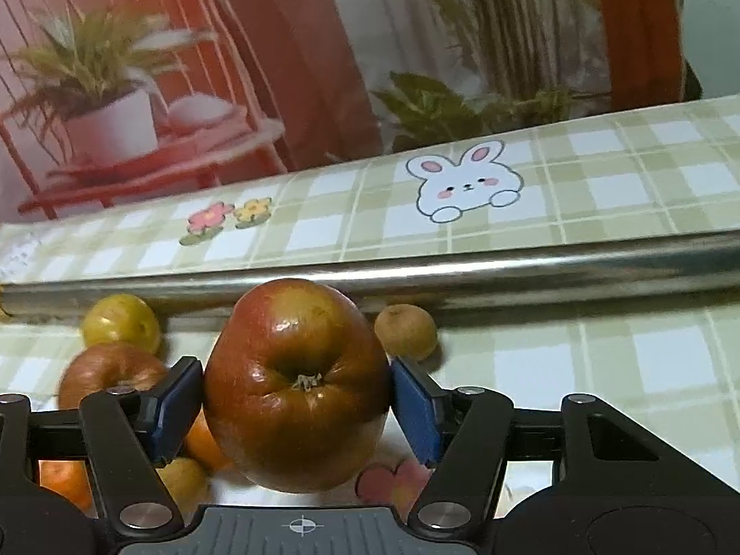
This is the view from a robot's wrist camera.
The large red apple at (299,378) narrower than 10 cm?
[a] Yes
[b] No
[a] Yes
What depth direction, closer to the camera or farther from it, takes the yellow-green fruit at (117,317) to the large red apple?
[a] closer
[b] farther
[a] closer
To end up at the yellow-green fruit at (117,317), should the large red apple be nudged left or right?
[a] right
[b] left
[b] left
